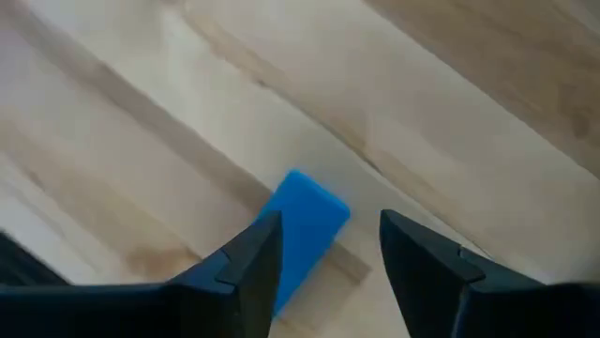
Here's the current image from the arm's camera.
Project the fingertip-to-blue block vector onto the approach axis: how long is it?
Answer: approximately 1.2 centimetres
